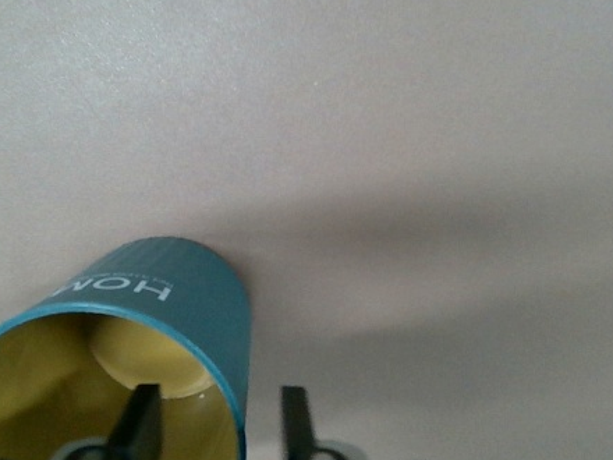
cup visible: yes
